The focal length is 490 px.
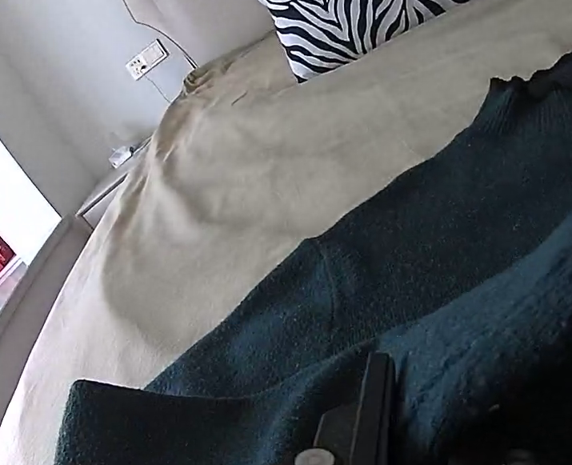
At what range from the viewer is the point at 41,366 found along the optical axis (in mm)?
480

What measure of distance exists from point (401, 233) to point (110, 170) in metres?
1.971

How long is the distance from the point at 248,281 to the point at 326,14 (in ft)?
1.647

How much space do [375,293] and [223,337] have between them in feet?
0.298

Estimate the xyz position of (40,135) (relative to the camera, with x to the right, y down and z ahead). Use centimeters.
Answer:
(-107.2, -39.8, 188.4)

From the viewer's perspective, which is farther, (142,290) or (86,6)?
(86,6)

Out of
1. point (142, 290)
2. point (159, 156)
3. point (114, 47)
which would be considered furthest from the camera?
point (114, 47)

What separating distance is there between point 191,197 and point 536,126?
0.399 m

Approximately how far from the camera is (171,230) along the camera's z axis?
1.647 ft

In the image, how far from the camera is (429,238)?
0.226m

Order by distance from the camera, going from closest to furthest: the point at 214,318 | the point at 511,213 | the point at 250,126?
1. the point at 511,213
2. the point at 214,318
3. the point at 250,126

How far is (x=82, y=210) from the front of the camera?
176.2 cm

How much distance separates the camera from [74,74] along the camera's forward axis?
1.908m

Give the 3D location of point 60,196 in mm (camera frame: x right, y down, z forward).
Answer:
(-930, -143, 1846)

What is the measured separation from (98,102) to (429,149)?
1950 millimetres

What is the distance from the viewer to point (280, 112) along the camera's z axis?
0.608 m

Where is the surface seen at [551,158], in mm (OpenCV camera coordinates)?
(131, -38, 217)

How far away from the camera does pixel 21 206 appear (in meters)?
1.779

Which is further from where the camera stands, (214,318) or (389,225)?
(214,318)

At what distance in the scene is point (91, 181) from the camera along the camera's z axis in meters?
2.057

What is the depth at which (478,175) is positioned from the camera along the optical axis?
9.54 inches

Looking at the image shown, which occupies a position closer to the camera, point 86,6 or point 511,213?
point 511,213

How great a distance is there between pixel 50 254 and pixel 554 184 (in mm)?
1699
